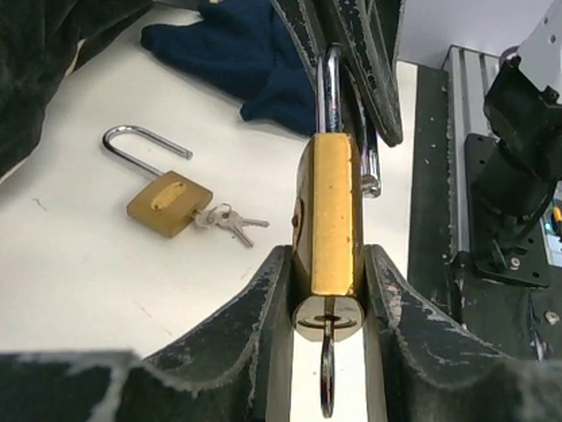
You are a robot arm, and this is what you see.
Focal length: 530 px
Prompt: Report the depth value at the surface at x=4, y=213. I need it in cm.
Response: 43.6 cm or so.

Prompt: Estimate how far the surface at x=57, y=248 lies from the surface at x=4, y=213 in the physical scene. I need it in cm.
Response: ~5.7 cm

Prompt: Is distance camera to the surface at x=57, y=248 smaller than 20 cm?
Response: nope

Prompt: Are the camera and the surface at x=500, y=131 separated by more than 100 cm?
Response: nope

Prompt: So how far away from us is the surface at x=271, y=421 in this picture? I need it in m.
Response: 0.068 m.

